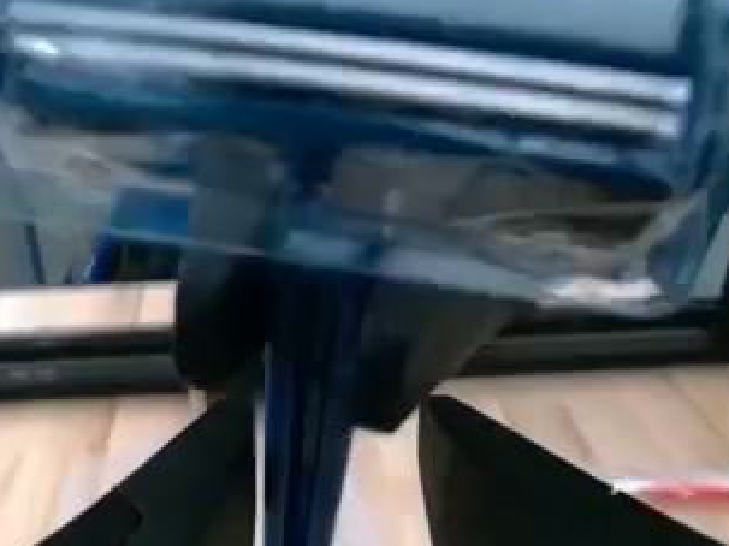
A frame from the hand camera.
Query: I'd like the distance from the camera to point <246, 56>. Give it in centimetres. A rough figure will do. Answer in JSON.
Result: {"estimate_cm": 6}
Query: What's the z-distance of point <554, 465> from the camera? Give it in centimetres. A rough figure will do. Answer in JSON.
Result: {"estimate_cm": 8}
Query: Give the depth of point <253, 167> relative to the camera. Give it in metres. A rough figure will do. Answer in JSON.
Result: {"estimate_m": 0.06}
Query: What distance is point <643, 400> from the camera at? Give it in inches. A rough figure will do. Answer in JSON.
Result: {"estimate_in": 23}
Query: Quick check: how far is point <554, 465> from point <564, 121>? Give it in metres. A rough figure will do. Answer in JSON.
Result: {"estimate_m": 0.04}
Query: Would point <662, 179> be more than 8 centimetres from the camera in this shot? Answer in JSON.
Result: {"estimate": false}
